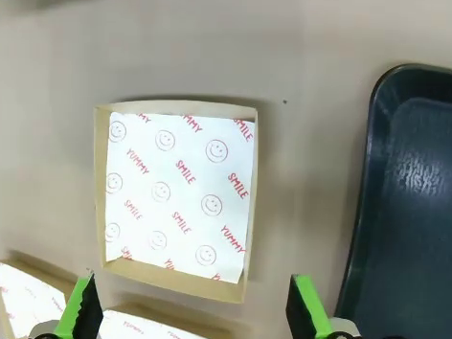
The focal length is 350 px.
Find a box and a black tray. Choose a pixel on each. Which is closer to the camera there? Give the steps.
Box: pixel (225, 291), depth ≈ 26.4 cm
Black tray: pixel (418, 277), depth ≈ 21.5 cm
Depths: 21.5 < 26.4
Closer: black tray
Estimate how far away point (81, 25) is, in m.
0.291
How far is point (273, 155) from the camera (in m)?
0.251
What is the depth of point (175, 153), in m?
0.272
